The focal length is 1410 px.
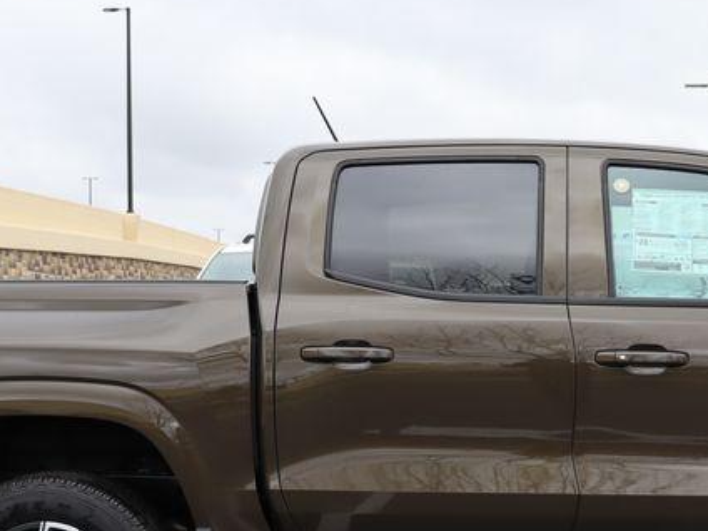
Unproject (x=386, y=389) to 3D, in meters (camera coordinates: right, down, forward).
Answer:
(0.10, 0.40, 4.55)

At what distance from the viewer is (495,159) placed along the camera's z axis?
4.85 m

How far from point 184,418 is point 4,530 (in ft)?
2.31

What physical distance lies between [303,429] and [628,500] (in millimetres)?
1079

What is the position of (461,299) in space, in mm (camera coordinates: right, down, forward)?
(352, 111, 4619)

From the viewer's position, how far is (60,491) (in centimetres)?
474

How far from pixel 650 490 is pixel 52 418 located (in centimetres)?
202

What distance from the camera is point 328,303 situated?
4693 millimetres

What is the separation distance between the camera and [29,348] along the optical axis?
15.7ft

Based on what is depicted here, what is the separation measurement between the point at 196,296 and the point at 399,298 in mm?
675

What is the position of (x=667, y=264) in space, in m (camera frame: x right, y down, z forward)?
(1.04, -0.01, 4.63)

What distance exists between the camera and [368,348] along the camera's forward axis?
4.57 metres

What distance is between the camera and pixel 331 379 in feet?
15.1

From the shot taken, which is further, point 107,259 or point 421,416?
point 107,259

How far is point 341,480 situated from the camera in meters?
4.58

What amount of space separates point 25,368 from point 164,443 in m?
0.52

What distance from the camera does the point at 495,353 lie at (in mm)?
4516

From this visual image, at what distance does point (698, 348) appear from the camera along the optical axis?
4440mm

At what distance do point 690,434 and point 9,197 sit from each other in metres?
31.7

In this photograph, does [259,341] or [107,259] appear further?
[107,259]

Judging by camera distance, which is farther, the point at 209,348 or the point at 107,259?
the point at 107,259
